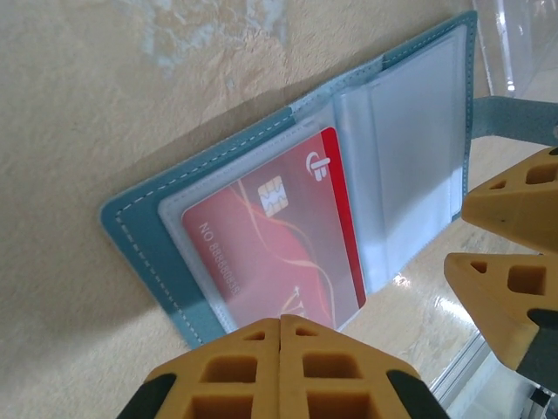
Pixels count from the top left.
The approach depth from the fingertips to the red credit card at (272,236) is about 2.1 centimetres.
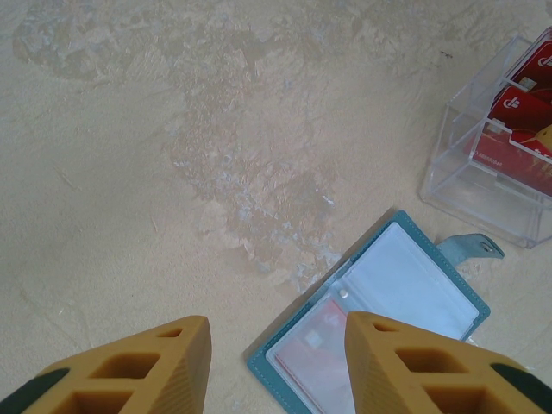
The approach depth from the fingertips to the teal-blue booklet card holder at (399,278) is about 12.9 centimetres.
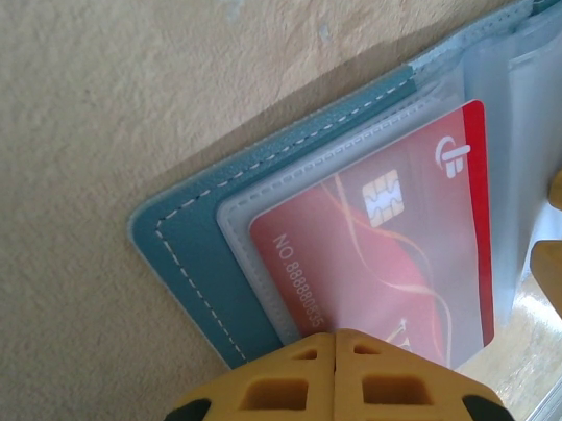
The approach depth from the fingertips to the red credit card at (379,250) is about 0.6 centimetres.
